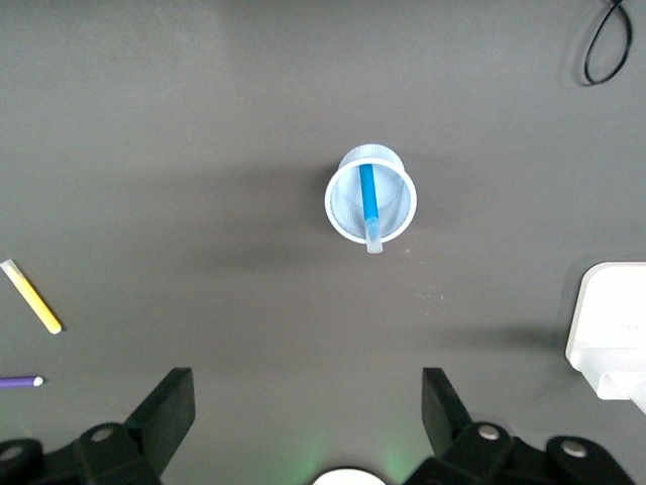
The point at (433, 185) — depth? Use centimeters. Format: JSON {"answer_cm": 47.8}
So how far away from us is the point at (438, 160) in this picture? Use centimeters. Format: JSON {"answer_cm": 46.5}
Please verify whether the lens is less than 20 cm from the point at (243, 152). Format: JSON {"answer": false}
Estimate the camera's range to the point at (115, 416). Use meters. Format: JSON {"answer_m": 0.705}
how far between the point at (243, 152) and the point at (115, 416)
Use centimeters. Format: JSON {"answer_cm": 55.9}
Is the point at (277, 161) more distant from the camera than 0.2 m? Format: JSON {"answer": true}
